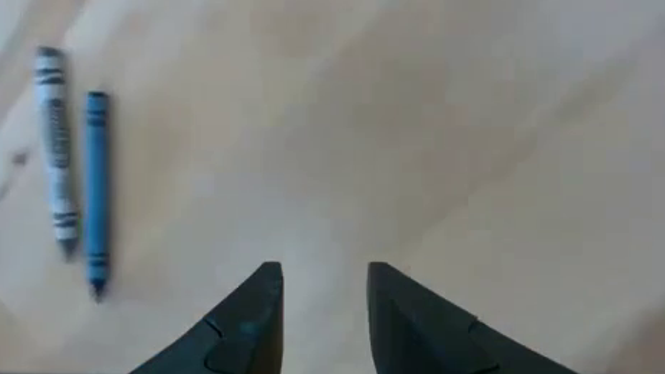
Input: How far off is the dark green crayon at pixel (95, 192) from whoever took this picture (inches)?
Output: Approx. 7.4 inches
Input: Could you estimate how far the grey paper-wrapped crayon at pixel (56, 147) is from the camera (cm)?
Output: Approx. 18.8 centimetres
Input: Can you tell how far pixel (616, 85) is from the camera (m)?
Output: Approx. 0.156 metres
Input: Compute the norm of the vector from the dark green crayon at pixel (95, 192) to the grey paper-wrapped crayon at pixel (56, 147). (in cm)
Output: Approx. 2.5 centimetres
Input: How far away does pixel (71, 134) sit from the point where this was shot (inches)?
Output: Approx. 7.5 inches
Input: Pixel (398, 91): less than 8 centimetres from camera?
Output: No
